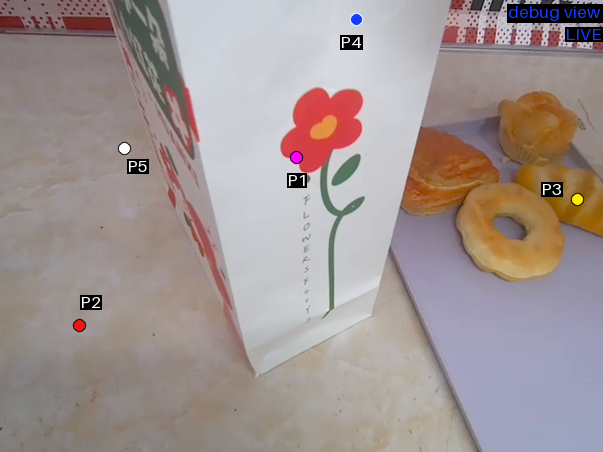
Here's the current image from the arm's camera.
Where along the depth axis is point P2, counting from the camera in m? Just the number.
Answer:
0.360
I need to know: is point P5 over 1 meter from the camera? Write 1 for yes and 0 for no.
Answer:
0
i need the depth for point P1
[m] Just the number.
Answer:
0.191
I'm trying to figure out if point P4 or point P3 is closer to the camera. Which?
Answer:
point P4
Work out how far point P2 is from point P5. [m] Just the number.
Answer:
0.188
